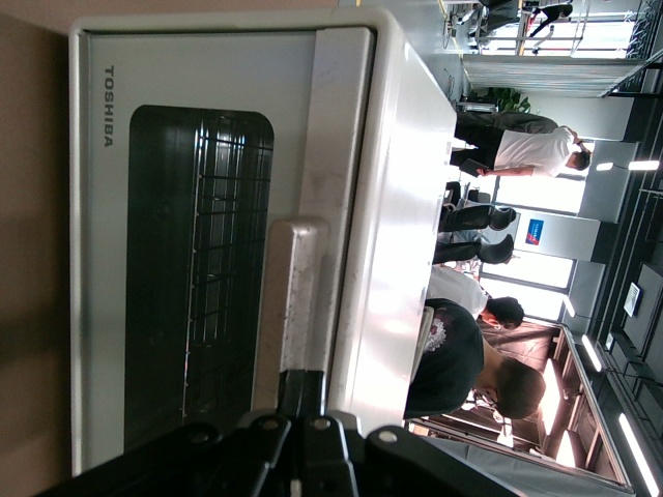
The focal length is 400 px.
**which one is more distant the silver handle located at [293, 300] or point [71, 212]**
Point [71, 212]

